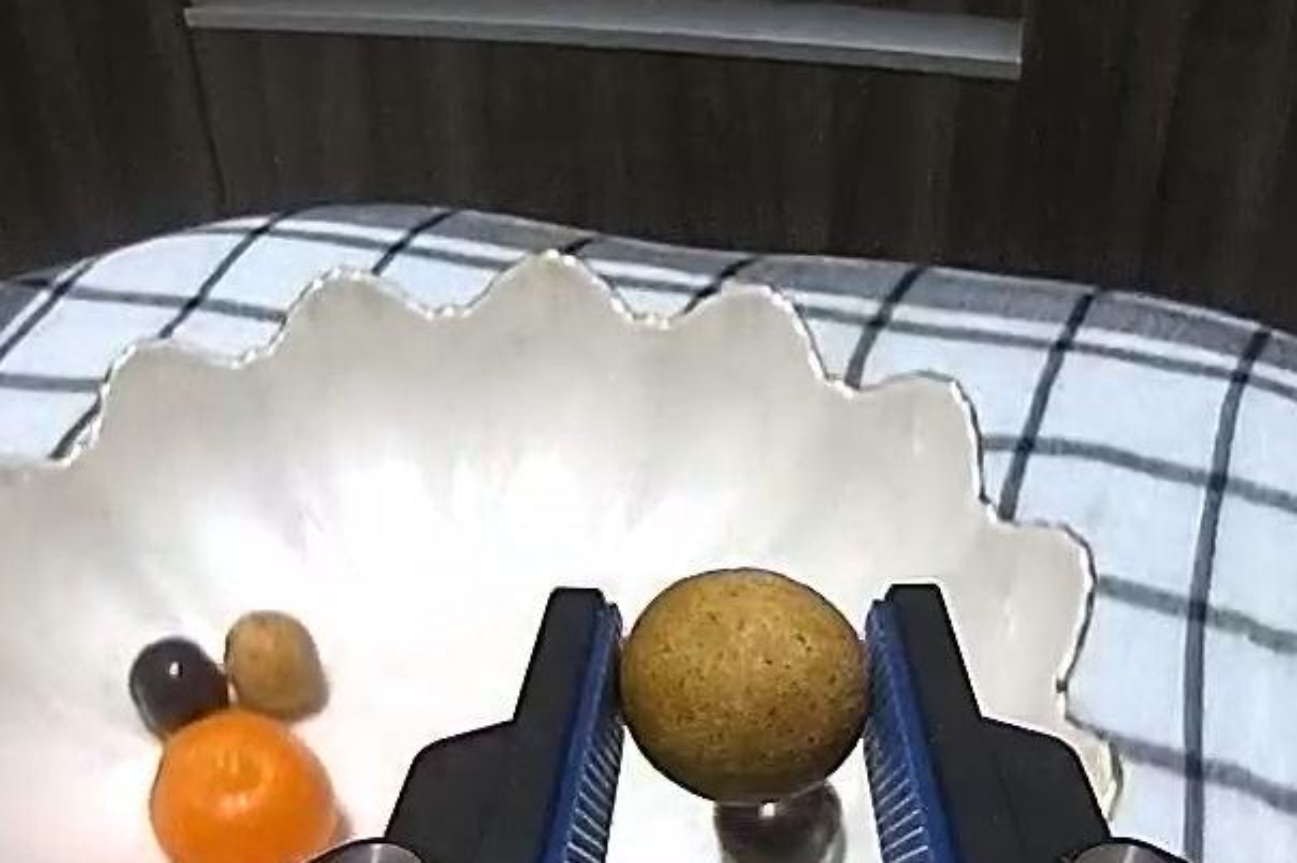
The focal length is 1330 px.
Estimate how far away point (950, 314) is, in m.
0.462
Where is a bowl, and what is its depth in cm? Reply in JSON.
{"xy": [404, 471], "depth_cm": 37.2}
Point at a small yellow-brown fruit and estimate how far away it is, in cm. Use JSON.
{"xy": [739, 683], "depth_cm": 10.2}
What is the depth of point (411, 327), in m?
0.376
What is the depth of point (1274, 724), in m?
0.315
